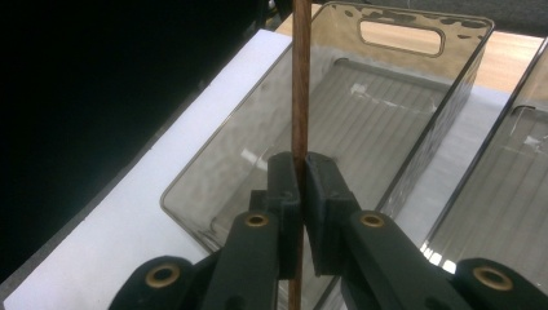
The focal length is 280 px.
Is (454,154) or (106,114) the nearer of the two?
(454,154)

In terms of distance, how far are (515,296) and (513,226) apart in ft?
0.669

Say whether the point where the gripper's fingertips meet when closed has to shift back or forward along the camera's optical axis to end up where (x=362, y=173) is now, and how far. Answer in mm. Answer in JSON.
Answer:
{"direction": "forward", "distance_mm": 151}

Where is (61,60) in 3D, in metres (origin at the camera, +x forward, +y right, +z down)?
(0.488, -0.371, -0.166)

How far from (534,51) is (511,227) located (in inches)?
7.32

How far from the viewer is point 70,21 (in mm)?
477

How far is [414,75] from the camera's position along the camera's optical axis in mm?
296

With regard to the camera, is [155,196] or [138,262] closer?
[138,262]

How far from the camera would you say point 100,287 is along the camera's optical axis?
304mm

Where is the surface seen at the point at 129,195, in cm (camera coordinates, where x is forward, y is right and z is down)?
(35.8, -18.4, 5.2)

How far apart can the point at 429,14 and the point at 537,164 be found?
0.147 m

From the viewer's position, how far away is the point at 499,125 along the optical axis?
170 mm

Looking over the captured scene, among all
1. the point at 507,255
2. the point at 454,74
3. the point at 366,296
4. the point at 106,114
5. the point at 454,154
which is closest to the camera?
the point at 366,296

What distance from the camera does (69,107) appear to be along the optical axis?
0.524 metres

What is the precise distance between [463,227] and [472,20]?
163 millimetres

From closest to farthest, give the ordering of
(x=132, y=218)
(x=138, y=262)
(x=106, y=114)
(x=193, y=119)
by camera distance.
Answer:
1. (x=138, y=262)
2. (x=132, y=218)
3. (x=193, y=119)
4. (x=106, y=114)

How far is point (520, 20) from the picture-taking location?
102.8 centimetres

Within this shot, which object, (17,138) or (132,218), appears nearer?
(132,218)

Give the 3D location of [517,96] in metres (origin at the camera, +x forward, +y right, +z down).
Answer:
(0.178, 0.156, -0.038)

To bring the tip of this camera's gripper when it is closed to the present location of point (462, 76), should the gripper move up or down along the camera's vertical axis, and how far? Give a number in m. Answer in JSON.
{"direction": "up", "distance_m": 0.062}

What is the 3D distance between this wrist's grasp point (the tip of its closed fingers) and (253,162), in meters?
0.199

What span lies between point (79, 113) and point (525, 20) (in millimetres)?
1439

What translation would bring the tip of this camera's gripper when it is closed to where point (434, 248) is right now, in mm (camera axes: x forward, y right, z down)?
(101, 115, 65)

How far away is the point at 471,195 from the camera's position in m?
0.222

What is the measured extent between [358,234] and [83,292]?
36.1 cm

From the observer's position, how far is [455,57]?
25.2cm

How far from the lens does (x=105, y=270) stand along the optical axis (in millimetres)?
313
